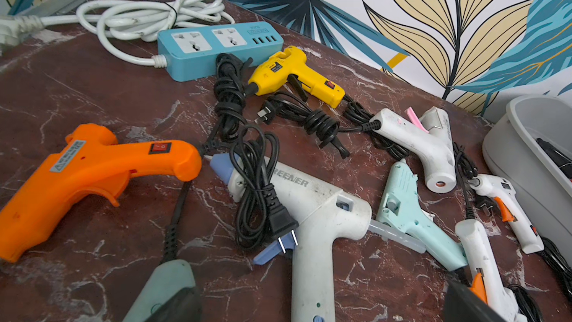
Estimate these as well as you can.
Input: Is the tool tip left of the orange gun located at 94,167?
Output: no
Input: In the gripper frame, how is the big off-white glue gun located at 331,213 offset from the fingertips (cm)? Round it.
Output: right 1 cm, down 7 cm, forward 13 cm
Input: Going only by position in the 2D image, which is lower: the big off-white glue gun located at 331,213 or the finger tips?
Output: the finger tips
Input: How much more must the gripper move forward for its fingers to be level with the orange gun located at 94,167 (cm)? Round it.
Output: ~11 cm
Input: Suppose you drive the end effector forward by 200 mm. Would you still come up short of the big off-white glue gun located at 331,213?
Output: no
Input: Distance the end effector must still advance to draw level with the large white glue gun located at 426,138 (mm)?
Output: ~269 mm
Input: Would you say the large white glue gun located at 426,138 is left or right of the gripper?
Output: right
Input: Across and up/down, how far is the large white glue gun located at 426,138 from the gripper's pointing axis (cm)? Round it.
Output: right 15 cm, down 6 cm
